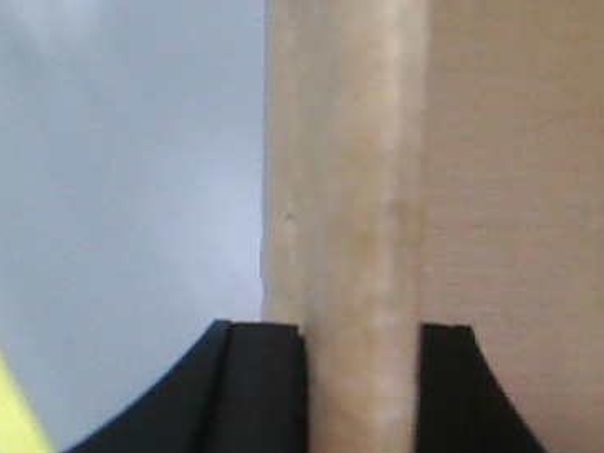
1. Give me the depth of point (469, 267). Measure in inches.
12.4 inches, roughly.
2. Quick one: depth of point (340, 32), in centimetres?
9.8 centimetres from the camera.
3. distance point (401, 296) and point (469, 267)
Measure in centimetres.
My estimate is 23.1 centimetres.
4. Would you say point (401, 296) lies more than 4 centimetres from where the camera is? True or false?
true
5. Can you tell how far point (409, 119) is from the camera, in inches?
Close to 3.6 inches.
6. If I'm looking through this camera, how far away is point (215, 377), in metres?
0.095 metres from the camera.
